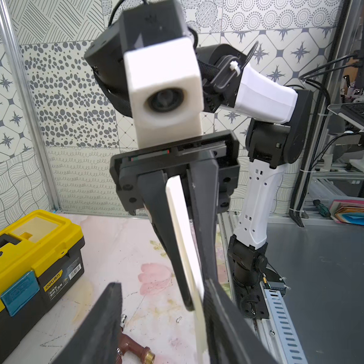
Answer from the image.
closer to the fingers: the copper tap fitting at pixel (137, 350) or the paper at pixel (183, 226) paper
